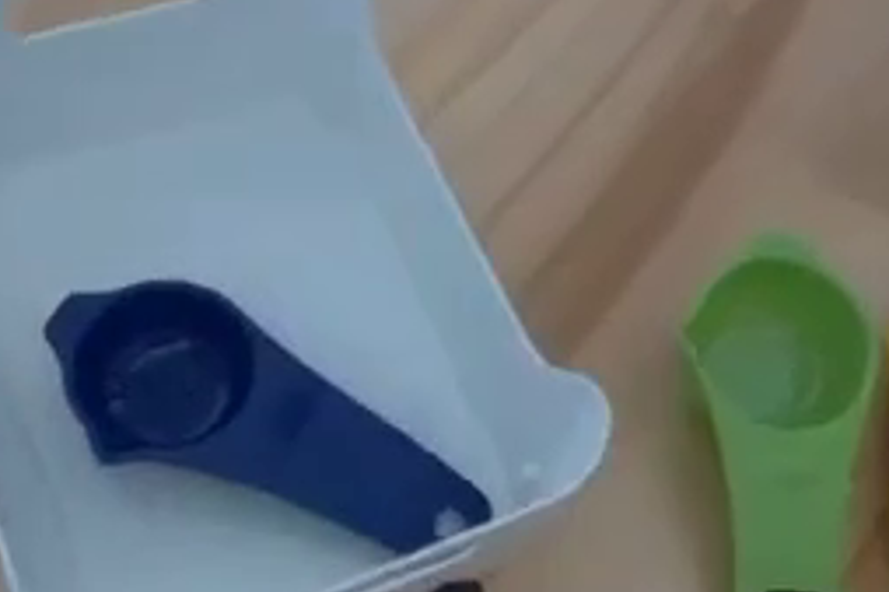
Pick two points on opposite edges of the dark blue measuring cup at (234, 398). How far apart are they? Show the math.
Actual span ≈ 11.1 cm
Endpoints: (52, 344), (447, 462)
Span in the image = √((447 - 52)² + (462 - 344)²) = 412 px
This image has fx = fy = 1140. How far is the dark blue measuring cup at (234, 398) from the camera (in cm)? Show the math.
Distance = focal length × actual span / span in the image = 1140 × 11.1 / 412 = 30.7 cm
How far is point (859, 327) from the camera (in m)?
0.352
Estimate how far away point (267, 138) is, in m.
0.373
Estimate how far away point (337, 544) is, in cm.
32.7
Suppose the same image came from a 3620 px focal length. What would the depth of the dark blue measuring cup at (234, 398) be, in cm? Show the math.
Distance = focal length × actual span / span in the image = 3620 × 11.1 / 412 = 97.5 cm
